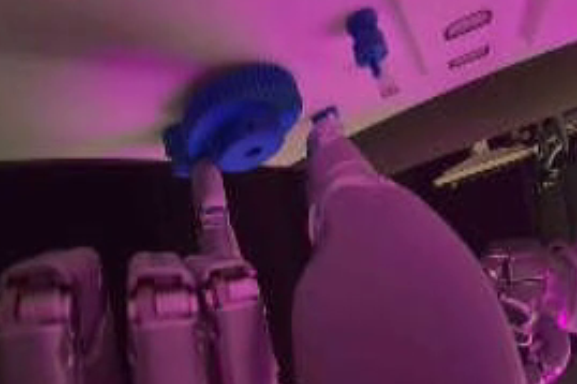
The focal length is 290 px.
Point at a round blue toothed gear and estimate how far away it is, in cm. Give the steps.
Position in the image: (243, 116)
Edges: (212, 80), (255, 166)
Span in pixels = sqrt((255 - 212)^2 + (166 - 80)^2) = 96 px
Physical span: about 4.3 cm
Distance = focal length * physical span / span in pixels = 290 * 4.3 / 96 = 13.0 cm
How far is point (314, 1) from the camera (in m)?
0.090
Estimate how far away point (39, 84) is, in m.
0.077
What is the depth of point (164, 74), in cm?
10.4
